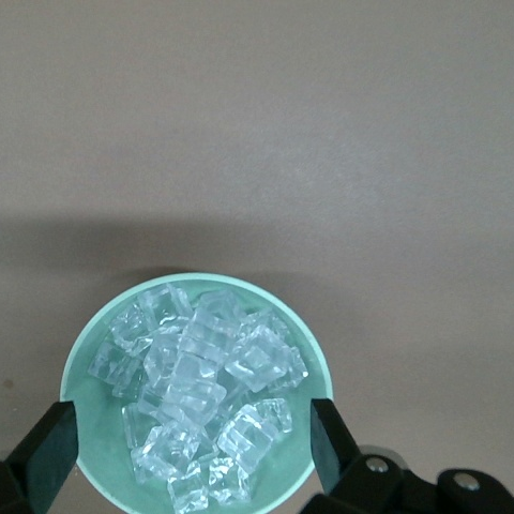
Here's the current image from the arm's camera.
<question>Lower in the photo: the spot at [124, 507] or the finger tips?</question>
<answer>The spot at [124, 507]</answer>
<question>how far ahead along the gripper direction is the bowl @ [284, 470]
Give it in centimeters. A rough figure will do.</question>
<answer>5 cm</answer>
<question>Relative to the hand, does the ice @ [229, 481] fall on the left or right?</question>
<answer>Right</answer>
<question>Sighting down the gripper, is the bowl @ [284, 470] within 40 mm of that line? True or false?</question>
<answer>False</answer>
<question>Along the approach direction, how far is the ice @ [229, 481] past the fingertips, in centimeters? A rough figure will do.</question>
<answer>5 cm</answer>
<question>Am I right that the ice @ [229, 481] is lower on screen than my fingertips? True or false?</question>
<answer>True</answer>
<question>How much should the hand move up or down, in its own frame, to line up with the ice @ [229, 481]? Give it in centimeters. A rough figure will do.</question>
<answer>Down by 7 cm</answer>
